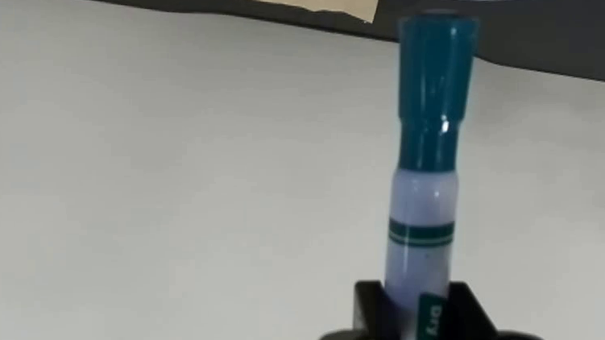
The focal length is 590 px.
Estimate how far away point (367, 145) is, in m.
0.524
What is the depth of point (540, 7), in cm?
40.8
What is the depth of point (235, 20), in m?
0.469
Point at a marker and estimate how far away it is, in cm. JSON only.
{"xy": [436, 36], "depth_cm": 12.9}
